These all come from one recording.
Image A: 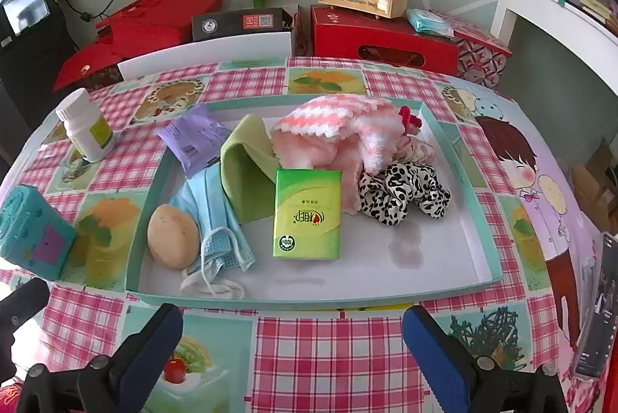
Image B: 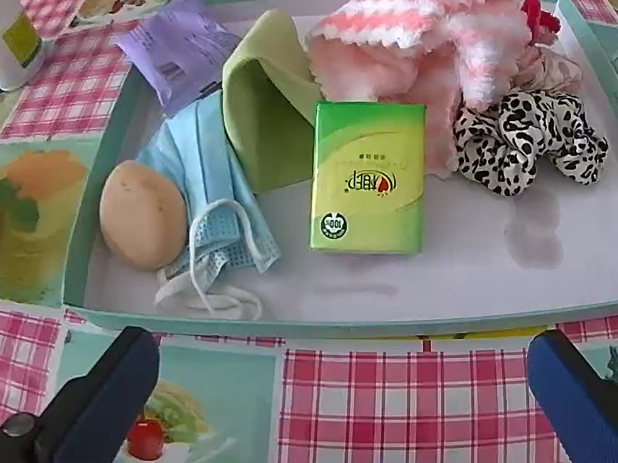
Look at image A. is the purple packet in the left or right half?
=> left
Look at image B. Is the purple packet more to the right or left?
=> left
